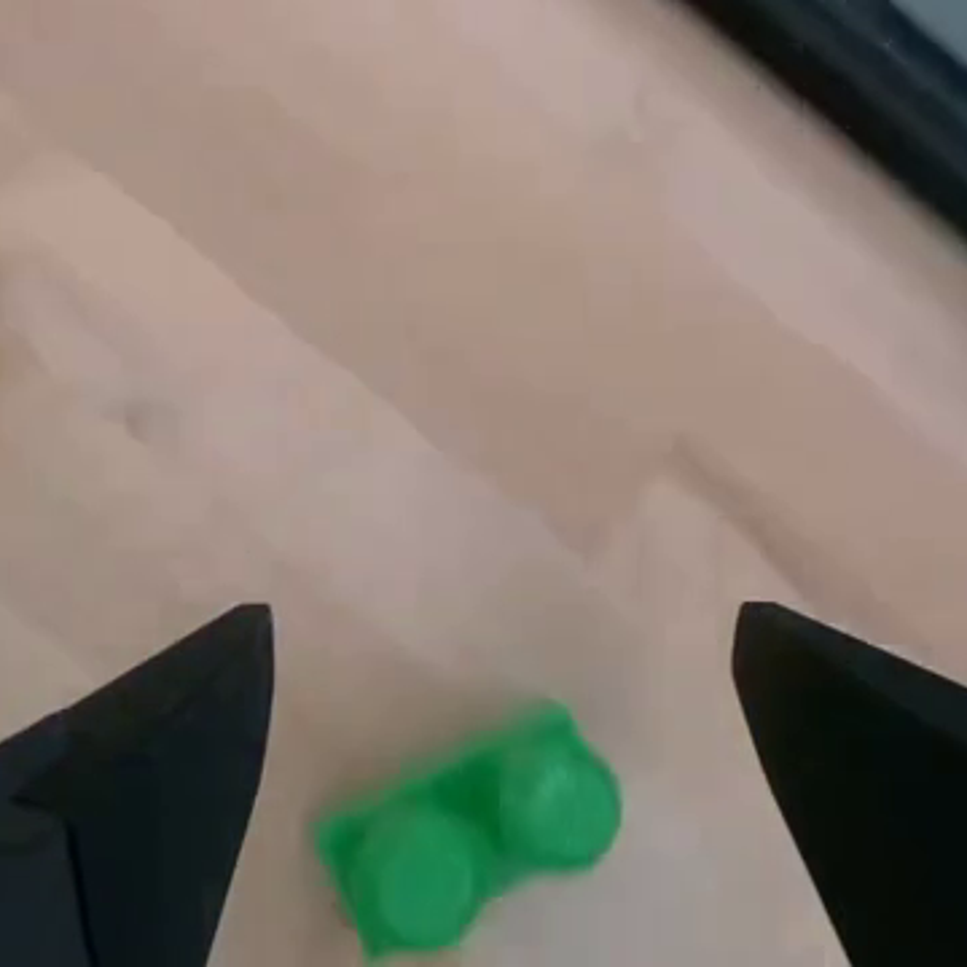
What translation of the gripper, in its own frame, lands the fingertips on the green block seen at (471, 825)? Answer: 0.1 centimetres to the left, then 6.6 centimetres down, then 3.9 centimetres forward
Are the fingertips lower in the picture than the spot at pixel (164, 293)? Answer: Yes
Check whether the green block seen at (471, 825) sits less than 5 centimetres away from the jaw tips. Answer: No
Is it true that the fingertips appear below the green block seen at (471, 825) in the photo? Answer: No
